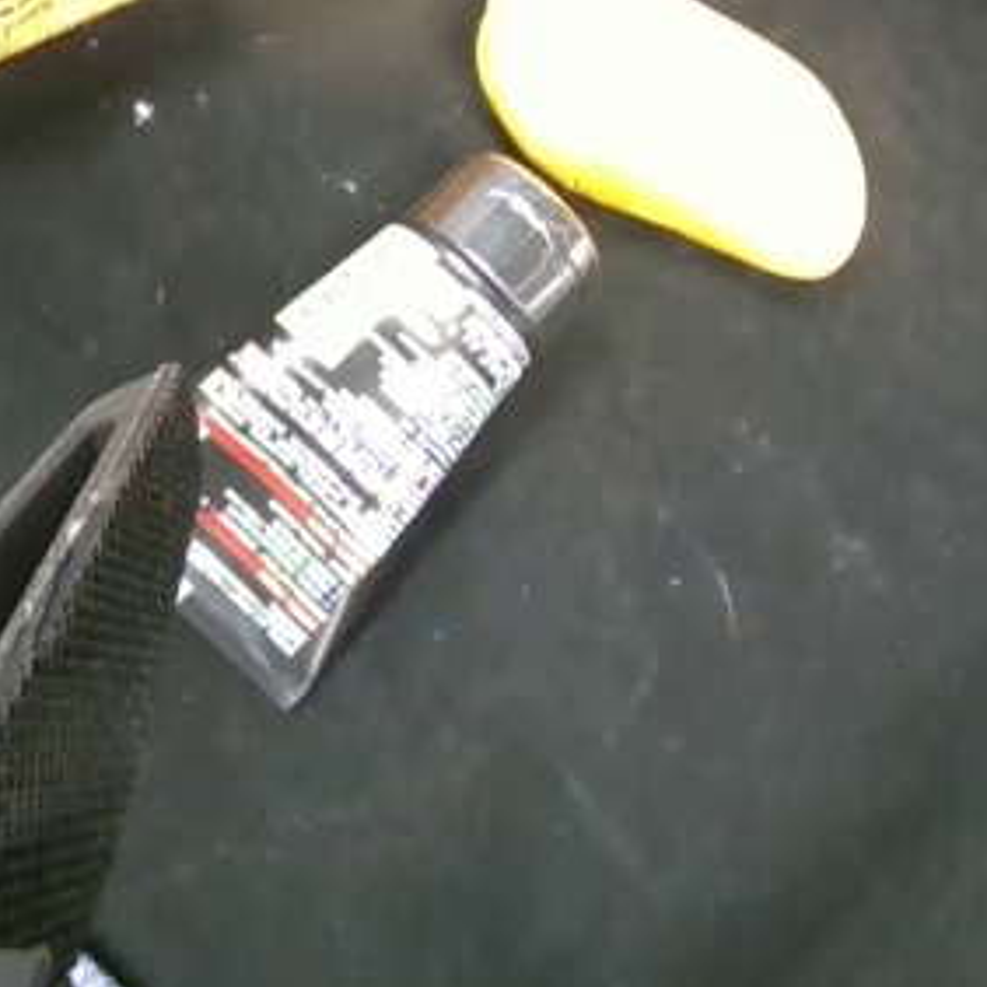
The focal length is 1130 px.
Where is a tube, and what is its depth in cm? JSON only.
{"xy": [362, 432], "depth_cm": 25.9}
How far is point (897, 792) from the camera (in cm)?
29.8
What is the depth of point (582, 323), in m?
0.314
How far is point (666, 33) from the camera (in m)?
0.304
